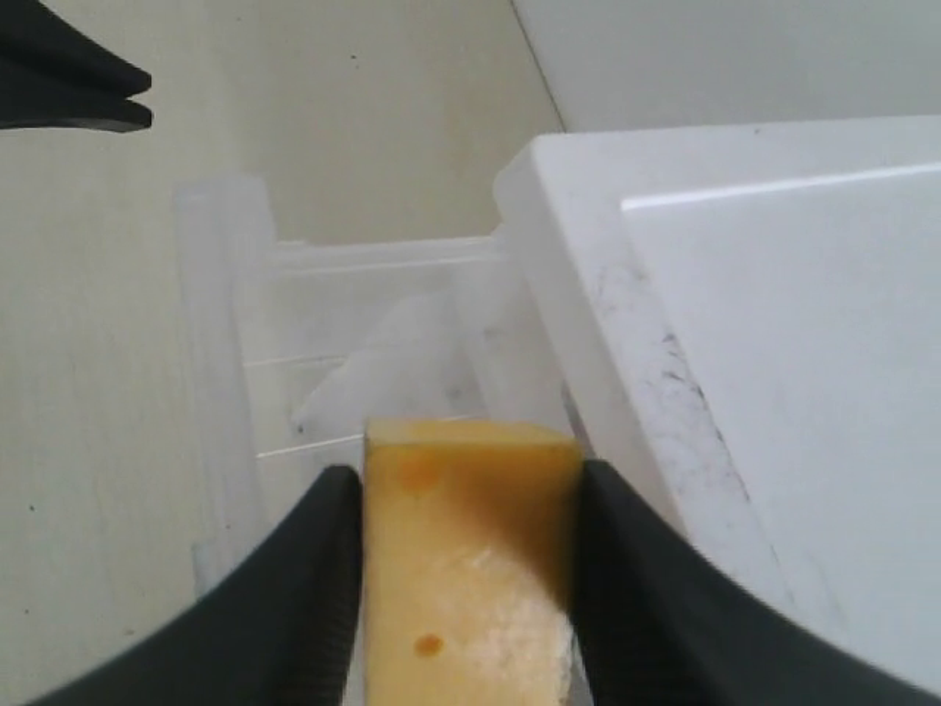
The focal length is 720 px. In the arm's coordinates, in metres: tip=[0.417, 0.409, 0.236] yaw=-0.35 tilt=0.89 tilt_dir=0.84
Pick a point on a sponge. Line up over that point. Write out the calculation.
Sponge: at (466, 574)
Going straight down, the gripper lands at: (463, 513)
Error right in the image: about -0.003 m
Error up in the image: about -0.011 m
Image right, in the arm's axes = (cos(yaw), sin(yaw)) = (cos(-0.35), sin(-0.35)) = (0.939, -0.343)
Image up, in the arm's axes = (-sin(yaw), cos(yaw)) = (0.343, 0.939)
Move = error right * image right + error up * image up = -0.003 * (0.939, -0.343) + (-0.011) * (0.343, 0.939) = (-0.007, -0.009) m
Target = tip + move = (0.417, 0.409) + (-0.007, -0.009) = (0.410, 0.400) m
Distance to move = sqrt((-0.007)^2 + (-0.009)^2) = 0.011 m
Lined up already (within 0.02 m)? 0.011 < 0.02, so yes
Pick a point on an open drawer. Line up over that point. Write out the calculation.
Open drawer: at (368, 353)
Going straight down, the gripper lands at: (463, 513)
Error right in the image: about 0.053 m (as if seen from straight overhead; perspective puts the point's pixel left of the landing spot)
Error up in the image: about 0.128 m
Image right, in the arm's axes = (cos(yaw), sin(yaw)) = (cos(-0.35), sin(-0.35)) = (0.939, -0.343)
Image up, in the arm's axes = (-sin(yaw), cos(yaw)) = (0.343, 0.939)
Move = error right * image right + error up * image up = 0.053 * (0.939, -0.343) + 0.128 * (0.343, 0.939) = (0.094, 0.102) m
Target = tip + move = (0.417, 0.409) + (0.094, 0.102) = (0.511, 0.511) m
Distance to move = sqrt(0.094^2 + 0.102^2) = 0.139 m
Lined up already (within 0.02 m)? 0.139 >= 0.02, so no
